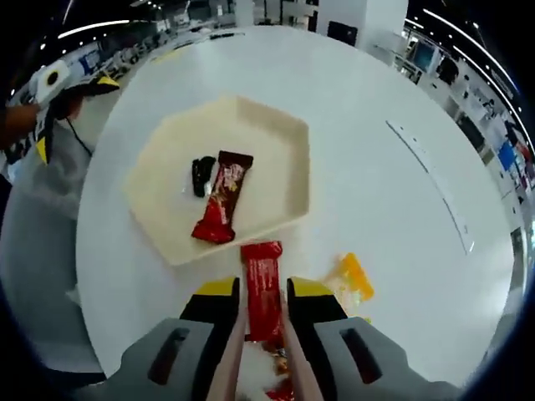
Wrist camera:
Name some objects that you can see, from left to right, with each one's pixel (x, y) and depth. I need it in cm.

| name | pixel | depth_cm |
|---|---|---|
| black wrapped candy | [201, 169] | 18.2 |
| cream octagonal tray | [274, 195] | 17.4 |

